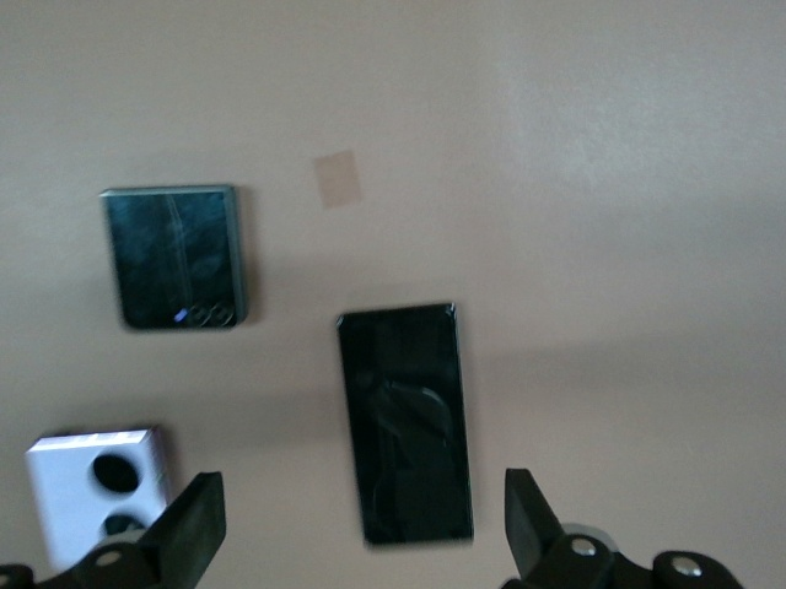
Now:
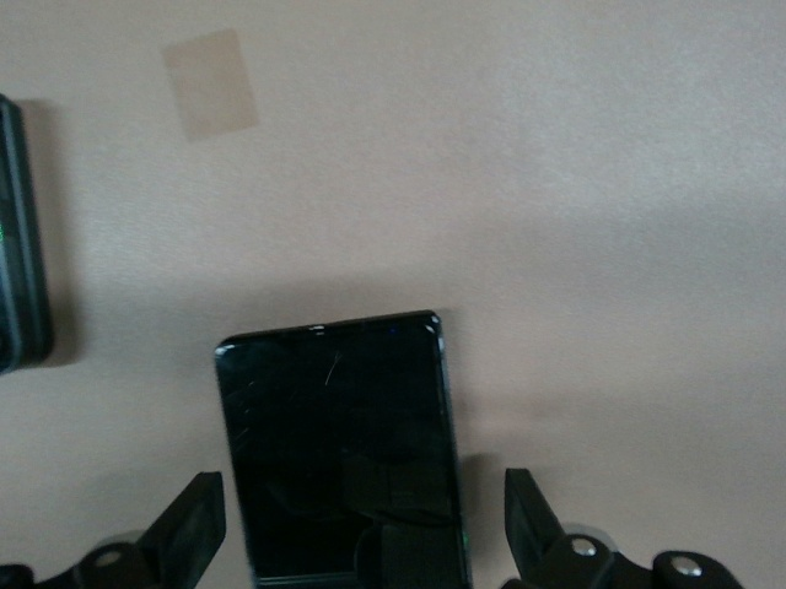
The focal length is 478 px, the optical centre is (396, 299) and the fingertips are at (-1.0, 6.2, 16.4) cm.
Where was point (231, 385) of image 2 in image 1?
[345, 341]
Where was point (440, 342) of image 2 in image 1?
[454, 321]
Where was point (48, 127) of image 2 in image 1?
[251, 199]
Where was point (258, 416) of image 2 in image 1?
[358, 361]
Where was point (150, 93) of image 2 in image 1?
[305, 183]
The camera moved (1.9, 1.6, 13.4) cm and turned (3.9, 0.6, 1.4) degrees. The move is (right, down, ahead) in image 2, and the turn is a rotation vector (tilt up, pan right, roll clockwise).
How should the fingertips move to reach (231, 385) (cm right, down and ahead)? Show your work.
Match in image 1: (345, 341)
Lens distortion: small
With the camera's turn undone = (345, 341) rotated by (-3.9, -0.6, -1.4) degrees = (341, 375)
Disparity in x = 341 - 231 = 110 px
Pixels from centre = 341 - 396 = -55 px
Depth = (focal length * move right - pixels from centre * move ahead) / disparity = (478 * 1.9 - (-55) * 13.4) / 110 = (908.2 - (-737)) / 110 = 1645.2 / 110 = 15.0 cm
Right of the camera = (x - centre x) * depth / focal length = (231 - 396) * 15.0 / 478 = -5.2 cm
Down from the camera = (y - centre y) * depth / focal length = (385 - 299) * 15.0 / 478 = 2.7 cm
Offset = (right, down, depth) - fingertips = (-5.2, 2.7, 15.0) - (-1.0, 6.2, 16.4) = (-4.2, -3.5, -1.4) cm
Between the fingers? no
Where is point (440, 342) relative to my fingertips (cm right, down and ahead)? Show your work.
Match in image 1: (454, 321)
Lens distortion: small, but the point shifts too little to triangulate reliably
Depth by eye ~ 14.5 cm
Right of the camera = (x - centre x) * depth / focal length = (440 - 396) * 14.5 / 478 = 1.3 cm
Down from the camera = (y - centre y) * depth / focal length = (342 - 299) * 14.5 / 478 = 1.3 cm
Offset = (right, down, depth) - fingertips = (1.3, 1.3, 14.5) - (-1.0, 6.2, 16.4) = (2.3, -4.9, -1.9) cm
Between the fingers? no
